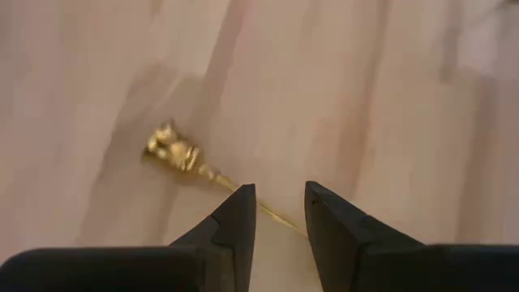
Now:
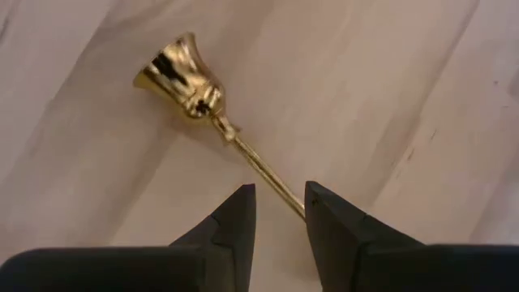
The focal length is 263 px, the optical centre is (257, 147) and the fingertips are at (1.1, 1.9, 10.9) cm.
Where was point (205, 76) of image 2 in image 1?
[186, 141]
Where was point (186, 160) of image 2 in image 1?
[190, 203]
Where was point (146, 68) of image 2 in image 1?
[146, 149]
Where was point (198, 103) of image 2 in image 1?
[184, 161]
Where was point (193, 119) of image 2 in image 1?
[186, 174]
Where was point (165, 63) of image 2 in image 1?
[157, 142]
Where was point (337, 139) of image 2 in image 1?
[303, 158]
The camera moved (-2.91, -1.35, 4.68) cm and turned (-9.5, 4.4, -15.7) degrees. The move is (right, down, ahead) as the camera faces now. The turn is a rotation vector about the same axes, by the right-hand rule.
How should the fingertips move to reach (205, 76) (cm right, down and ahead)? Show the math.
Same point in image 1: (186, 141)
Lens distortion: small
With the camera's turn undone = (186, 141) rotated by (9.5, -4.4, 15.7) degrees = (173, 74)
Shift in x = 173 - 205 = -32 px
Pixels from centre = 173 - 257 = -84 px
Depth = (focal length * move right - pixels from centre * move ahead) / shift = (263 * (-2.91) - (-84) * 4.68) / (-32) = (-765.33 - (-393.12)) / (-32) = -372.21 / (-32) = 11.6 cm
Right of the camera = (x - centre x) * depth / focal length = (205 - 257) * 11.6 / 263 = -2.3 cm
Down from the camera = (y - centre y) * depth / focal length = (76 - 147) * 11.6 / 263 = -3.1 cm
Offset = (right, down, depth) - fingertips = (-2.3, -3.1, 11.6) - (1.1, 1.9, 10.9) = (-3.4, -5.0, 0.7) cm
Is that point where the fingertips would close? no
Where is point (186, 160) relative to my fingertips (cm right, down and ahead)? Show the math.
Same point in image 1: (190, 203)
Lens distortion: small
With the camera's turn undone = (190, 203) rotated by (9.5, -4.4, 15.7) degrees = (162, 137)
Shift in x = 162 - 186 = -24 px
Pixels from centre = 162 - 257 = -95 px
Depth = (focal length * move right - pixels from centre * move ahead) / shift = (263 * (-2.91) - (-95) * 4.68) / (-24) = (-765.33 - (-444.6)) / (-24) = -320.73 / (-24) = 13.4 cm
Right of the camera = (x - centre x) * depth / focal length = (186 - 257) * 13.4 / 263 = -3.6 cm
Down from the camera = (y - centre y) * depth / focal length = (160 - 147) * 13.4 / 263 = 0.7 cm
Offset = (right, down, depth) - fingertips = (-3.6, 0.7, 13.4) - (1.1, 1.9, 10.9) = (-4.7, -1.2, 2.5) cm
Is that point where the fingertips would close? no
